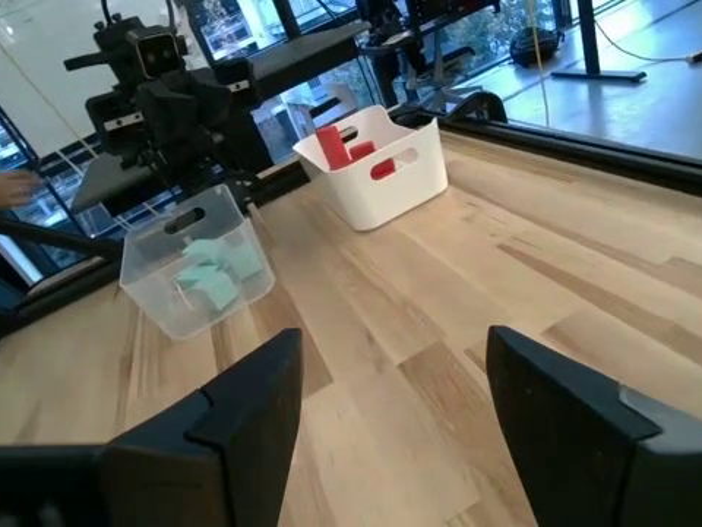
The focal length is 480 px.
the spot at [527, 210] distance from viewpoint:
45.4 centimetres
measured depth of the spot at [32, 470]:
3.6 centimetres
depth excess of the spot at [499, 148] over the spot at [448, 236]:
13.0 centimetres
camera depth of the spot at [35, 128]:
283.1 centimetres
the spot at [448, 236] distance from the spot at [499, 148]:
19.8 centimetres
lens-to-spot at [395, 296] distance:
41.7 centimetres
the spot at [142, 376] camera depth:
45.8 centimetres
